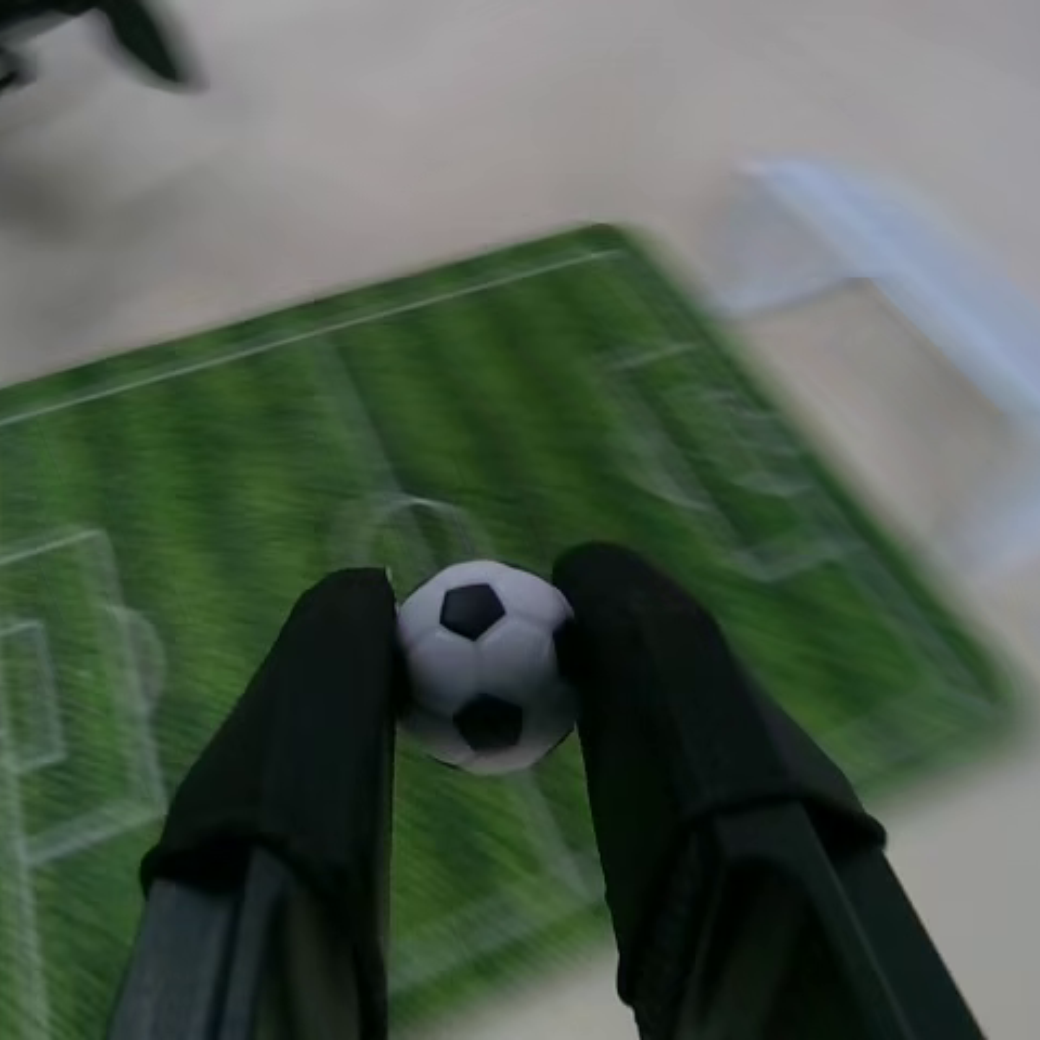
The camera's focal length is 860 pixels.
The longest visible dimension of the soccer ball is 2.2 centimetres.
The width of the soccer ball is 1.5 centimetres.
Along the camera's viewing axis, the soccer ball is 8.4 centimetres out.
